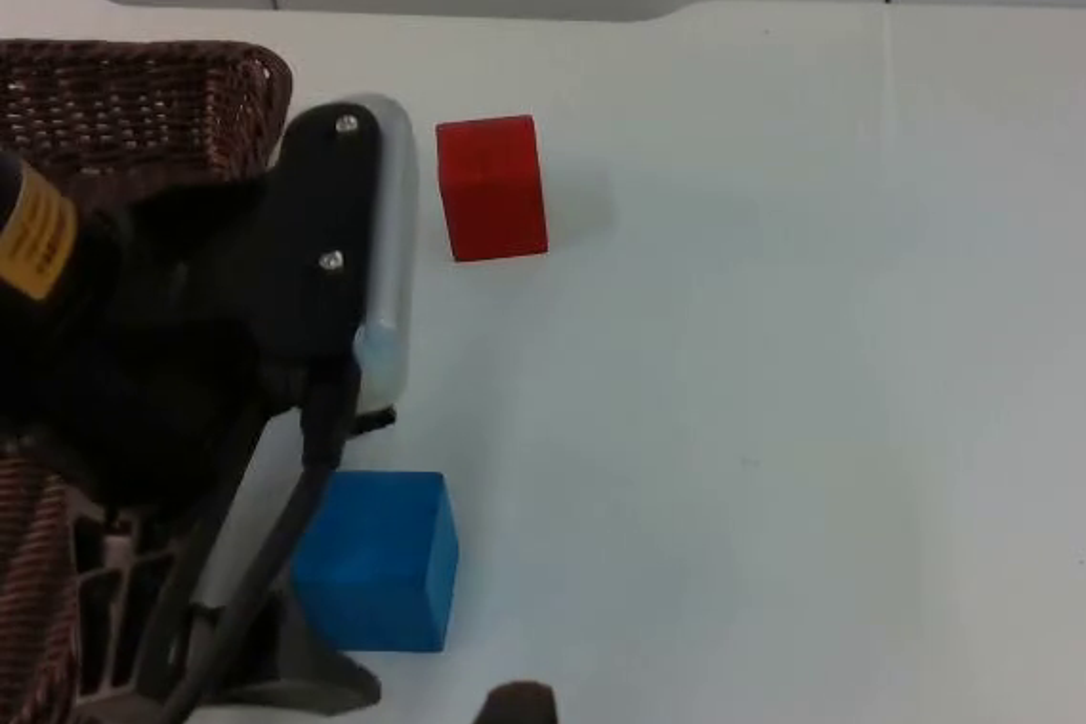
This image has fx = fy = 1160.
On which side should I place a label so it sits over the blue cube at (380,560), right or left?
left
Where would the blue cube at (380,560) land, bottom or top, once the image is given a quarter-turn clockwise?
top
